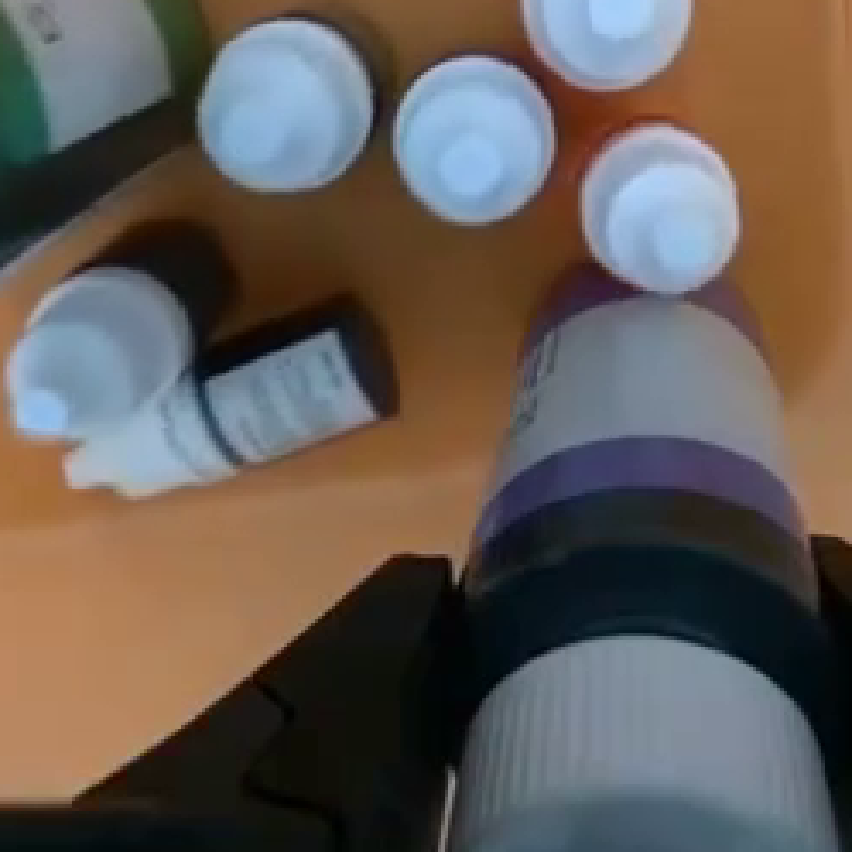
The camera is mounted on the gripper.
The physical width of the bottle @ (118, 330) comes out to 16 mm.
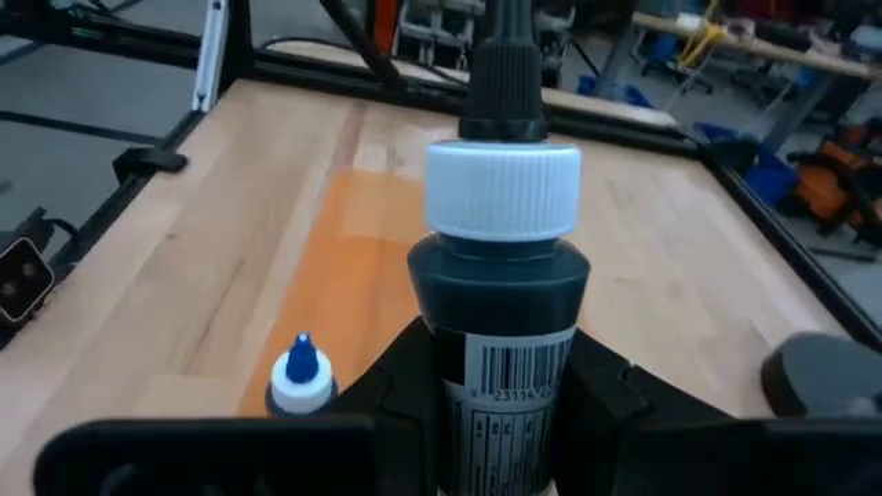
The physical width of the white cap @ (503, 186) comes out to 16 mm.
